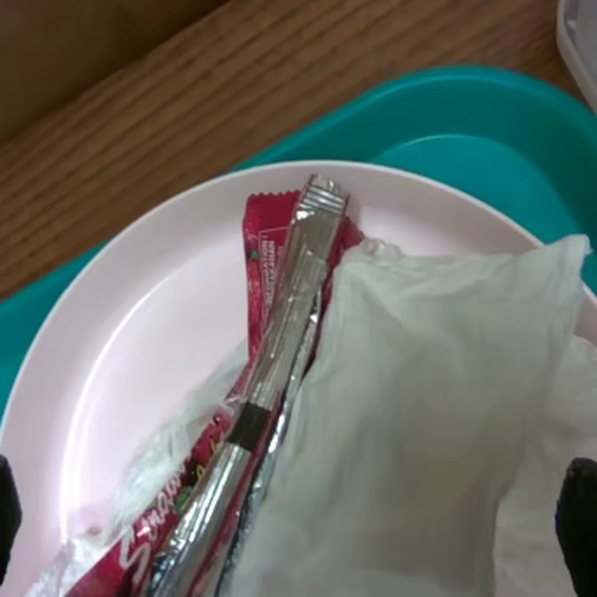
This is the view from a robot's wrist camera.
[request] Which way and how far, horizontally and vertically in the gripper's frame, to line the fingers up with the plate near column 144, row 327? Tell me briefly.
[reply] You'd move 0.047 metres left and 0.021 metres down.
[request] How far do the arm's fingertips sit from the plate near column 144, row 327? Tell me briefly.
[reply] That's about 0.105 metres.
